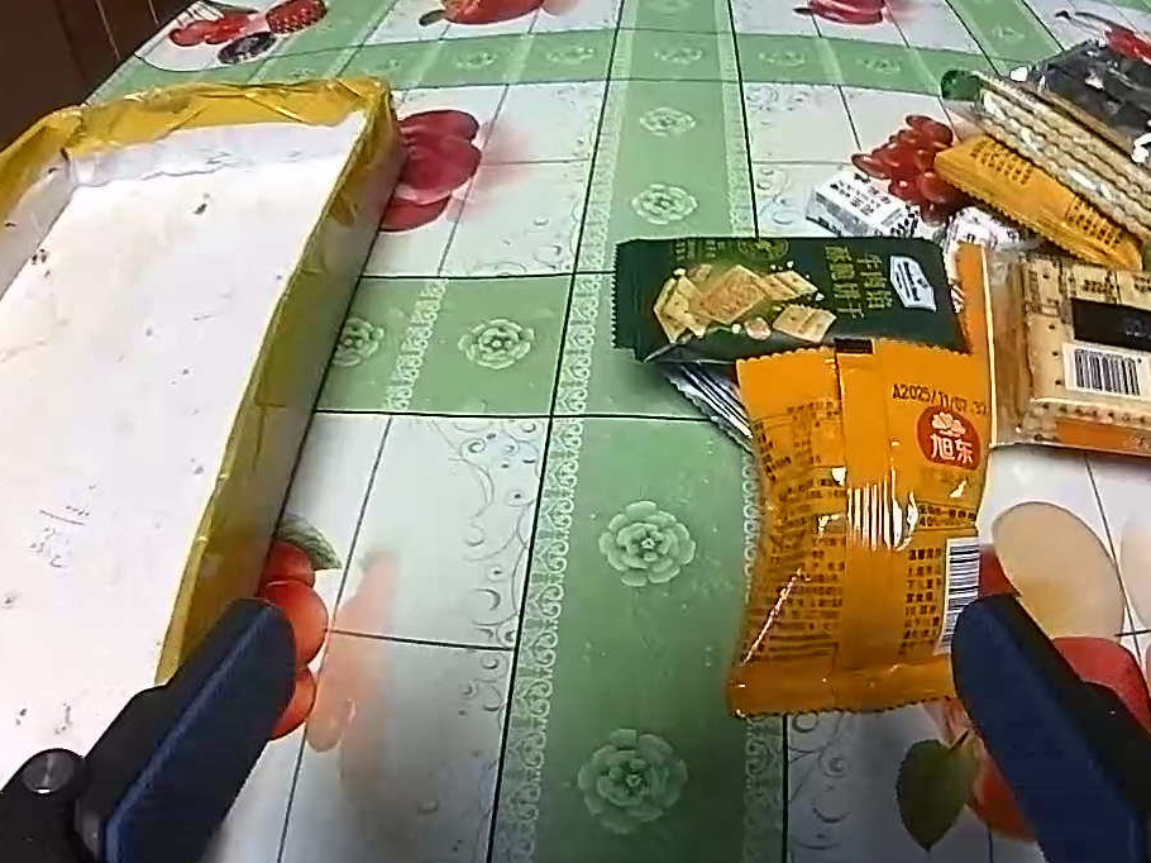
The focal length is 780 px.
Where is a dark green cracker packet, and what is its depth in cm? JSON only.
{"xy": [698, 295], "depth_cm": 19.8}
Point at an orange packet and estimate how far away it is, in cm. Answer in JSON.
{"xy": [874, 443], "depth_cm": 16.3}
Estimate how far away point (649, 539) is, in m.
0.19
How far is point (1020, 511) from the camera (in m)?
0.19
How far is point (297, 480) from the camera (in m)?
0.20
